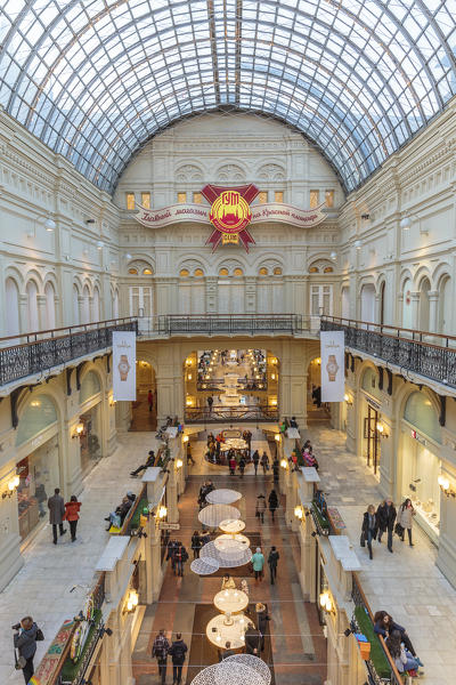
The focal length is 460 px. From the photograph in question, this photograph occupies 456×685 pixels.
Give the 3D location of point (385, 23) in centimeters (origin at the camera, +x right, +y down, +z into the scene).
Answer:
(561, -1132, 1639)

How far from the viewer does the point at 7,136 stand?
13234 mm

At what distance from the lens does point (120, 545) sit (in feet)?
36.3

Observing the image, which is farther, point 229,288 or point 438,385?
point 229,288

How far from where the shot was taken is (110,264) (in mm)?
24828

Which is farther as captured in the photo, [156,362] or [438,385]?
[156,362]

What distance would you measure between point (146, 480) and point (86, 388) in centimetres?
510

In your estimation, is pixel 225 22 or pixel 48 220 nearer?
pixel 48 220

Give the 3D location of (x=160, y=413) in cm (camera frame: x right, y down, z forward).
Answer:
(-392, 411, 2666)

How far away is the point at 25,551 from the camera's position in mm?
12570

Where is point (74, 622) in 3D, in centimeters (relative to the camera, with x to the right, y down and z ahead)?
(-266, 485, 800)

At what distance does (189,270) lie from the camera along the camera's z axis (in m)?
27.7

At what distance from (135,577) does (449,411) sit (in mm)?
10430

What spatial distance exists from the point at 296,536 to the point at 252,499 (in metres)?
3.59

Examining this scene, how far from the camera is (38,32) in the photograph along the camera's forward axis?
15492 mm

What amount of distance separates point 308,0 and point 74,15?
30.2 feet

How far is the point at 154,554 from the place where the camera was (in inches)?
623

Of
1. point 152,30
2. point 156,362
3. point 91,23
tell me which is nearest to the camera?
point 91,23

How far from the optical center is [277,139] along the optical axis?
2722cm

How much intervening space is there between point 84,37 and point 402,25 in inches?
464

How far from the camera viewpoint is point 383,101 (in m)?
19.4

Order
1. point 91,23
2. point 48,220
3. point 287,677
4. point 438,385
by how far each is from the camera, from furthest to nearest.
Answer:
point 91,23 > point 48,220 > point 287,677 > point 438,385

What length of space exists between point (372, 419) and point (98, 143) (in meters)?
18.9
